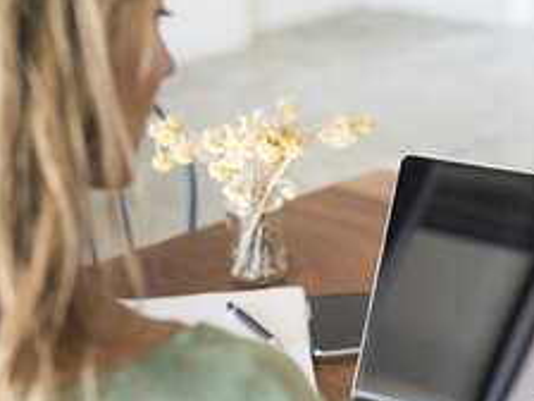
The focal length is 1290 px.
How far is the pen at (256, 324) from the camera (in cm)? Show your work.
Opposite edges: (226, 302), (280, 348)
Physical span across the line of sight ~ 8.2 cm
Span in pixels = sqrt((280 - 226)**2 + (348 - 302)**2) = 71 px
Depth = focal length * physical span / span in pixels = 1290 * 8.2 / 71 = 149.0 cm
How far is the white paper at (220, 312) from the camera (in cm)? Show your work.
Opposite edges: (122, 302), (316, 386)
Physical span across the line of sight ~ 25.2 cm
Span in pixels = sqrt((316 - 122)**2 + (386 - 302)**2) = 211 px
Depth = focal length * physical span / span in pixels = 1290 * 25.2 / 211 = 154.1 cm
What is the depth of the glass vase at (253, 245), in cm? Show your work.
Opposite edges: (257, 212), (257, 287)
Physical span across the line of sight ~ 9.7 cm
Span in pixels = 287 - 212 = 75 px
Depth = focal length * physical span / span in pixels = 1290 * 9.7 / 75 = 166.8 cm
